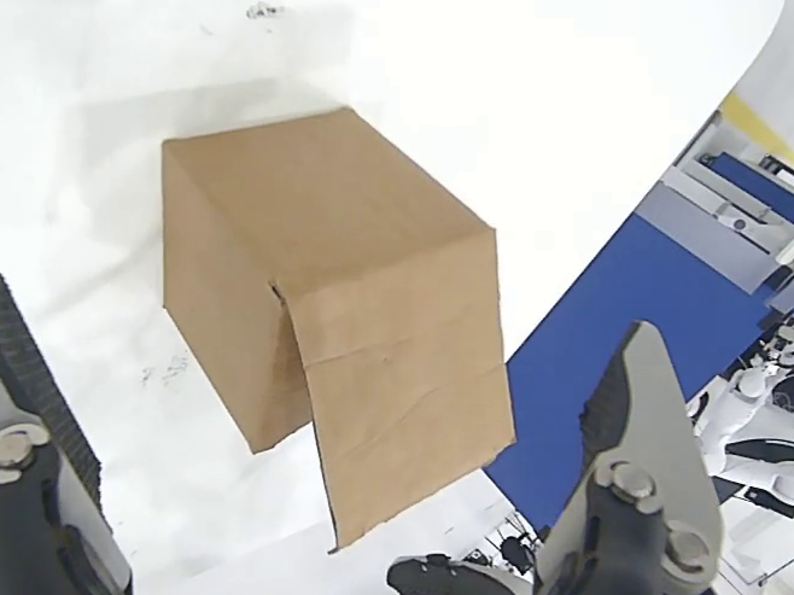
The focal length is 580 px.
[INFO] width across the cardboard near (327, 281): 10.7 cm.
